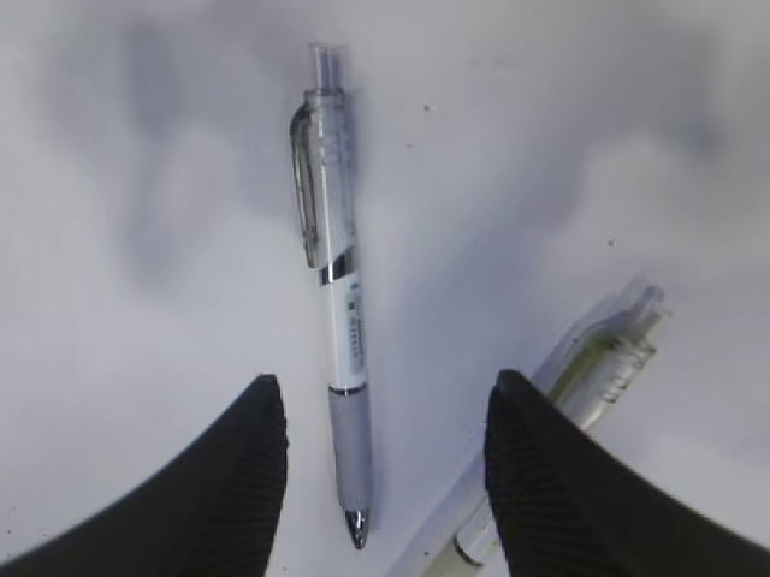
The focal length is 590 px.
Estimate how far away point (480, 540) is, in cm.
18.2
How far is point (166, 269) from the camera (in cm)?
17.9
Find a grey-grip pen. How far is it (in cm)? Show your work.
Pixel: (338, 313)
Edges: (314, 43), (356, 549)
Apparent size = √((356 − 314)² + (549 − 43)²) = 508 px
Actual size ≈ 15.4 cm
Depth = focal length × actual size ÷ apparent size = 590 × 15.4 ÷ 508 = 17.9 cm
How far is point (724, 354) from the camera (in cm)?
17.3
